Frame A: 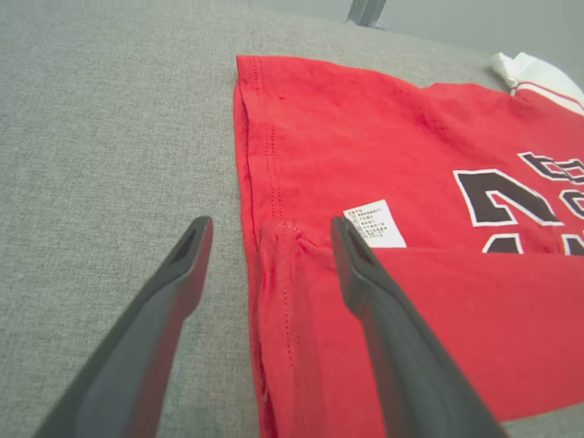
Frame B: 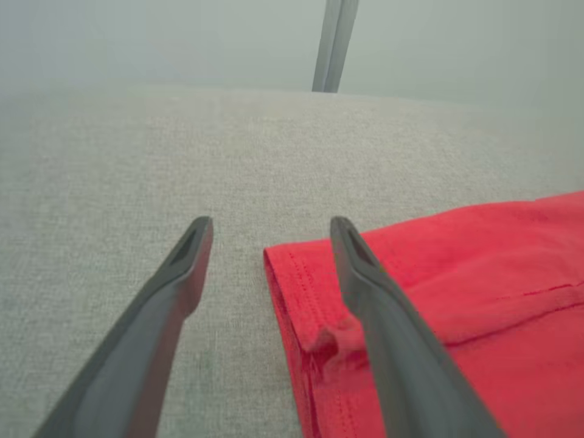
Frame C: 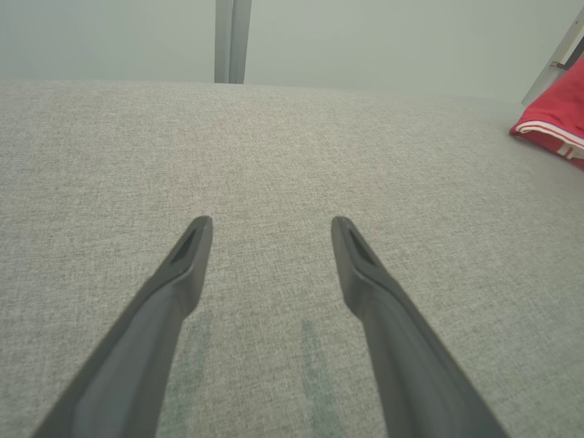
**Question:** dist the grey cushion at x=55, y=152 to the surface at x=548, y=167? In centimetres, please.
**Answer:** Approx. 45.1 cm

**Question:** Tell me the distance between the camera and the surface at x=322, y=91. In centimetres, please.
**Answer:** Approx. 37.5 cm

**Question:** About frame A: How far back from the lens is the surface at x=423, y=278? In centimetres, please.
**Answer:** Approx. 16.6 cm

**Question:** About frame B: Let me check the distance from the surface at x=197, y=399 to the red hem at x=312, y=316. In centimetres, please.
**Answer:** Approx. 7.1 cm

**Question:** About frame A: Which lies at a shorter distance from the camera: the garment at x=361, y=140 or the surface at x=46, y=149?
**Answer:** The surface at x=46, y=149

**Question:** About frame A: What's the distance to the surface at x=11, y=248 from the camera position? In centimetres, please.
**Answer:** Approx. 13.4 cm

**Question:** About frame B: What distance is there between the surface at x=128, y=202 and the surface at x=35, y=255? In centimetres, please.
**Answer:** Approx. 6.7 cm

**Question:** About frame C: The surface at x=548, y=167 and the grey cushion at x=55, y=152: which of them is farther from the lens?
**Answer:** The surface at x=548, y=167

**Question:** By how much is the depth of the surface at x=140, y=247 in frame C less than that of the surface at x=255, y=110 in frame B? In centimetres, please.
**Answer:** 19.1 cm

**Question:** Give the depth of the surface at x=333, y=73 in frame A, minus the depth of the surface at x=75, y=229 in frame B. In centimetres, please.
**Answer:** 4.1 cm

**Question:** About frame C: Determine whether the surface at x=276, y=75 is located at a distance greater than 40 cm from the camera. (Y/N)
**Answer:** Y

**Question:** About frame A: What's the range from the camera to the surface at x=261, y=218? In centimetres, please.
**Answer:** Approx. 16.6 cm

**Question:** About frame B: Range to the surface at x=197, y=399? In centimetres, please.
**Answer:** Approx. 14.0 cm

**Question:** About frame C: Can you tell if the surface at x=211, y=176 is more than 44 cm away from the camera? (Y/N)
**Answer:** N

